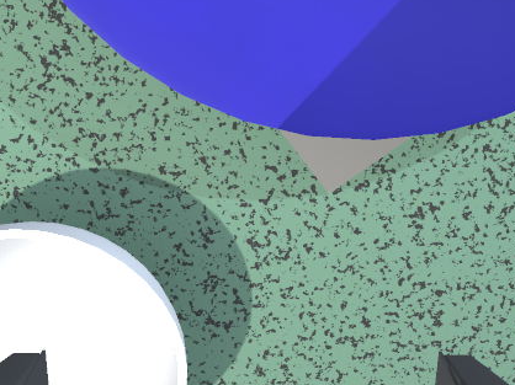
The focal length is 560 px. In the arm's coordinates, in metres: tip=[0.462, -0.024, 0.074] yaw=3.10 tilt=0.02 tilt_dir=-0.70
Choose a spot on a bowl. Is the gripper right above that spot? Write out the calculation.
Bowl: pixel (32, 314)
Going straight down, the gripper lands at: (248, 182)
Offset right in the image ≈ -0.082 m
Offset up in the image ≈ -0.053 m
Image right, in the arm's axes = (cos(yaw), sin(yaw)) = (cos(3.10), sin(3.10)) = (-0.999, 0.042)
Image up, in the arm's axes = (-sin(yaw), cos(yaw)) = (-0.042, -0.999)
Move = offset right × image right + offset up × image up = -0.082 × (-0.999, 0.042) + (-0.053) × (-0.042, -0.999) = (0.084, 0.050) m
Target = tip + move = (0.462, -0.024) + (0.084, 0.050) = (0.546, 0.026) m
Length of the move = √(0.084² + 0.050²) = 0.098 m
Lined up (within 0.02 m)? 0.098 ≥ 0.02, so no
